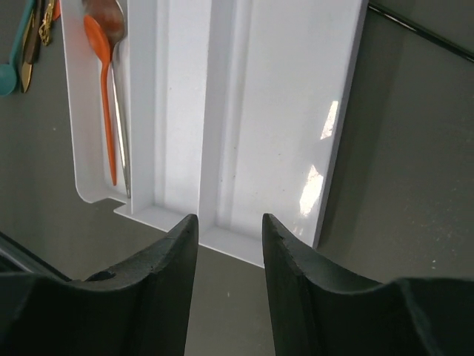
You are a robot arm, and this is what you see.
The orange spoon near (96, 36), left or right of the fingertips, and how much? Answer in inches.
left 5 in
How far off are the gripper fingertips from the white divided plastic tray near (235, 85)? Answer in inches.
~6 in
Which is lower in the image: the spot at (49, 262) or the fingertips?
the spot at (49, 262)
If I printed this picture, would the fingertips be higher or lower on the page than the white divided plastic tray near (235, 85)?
lower
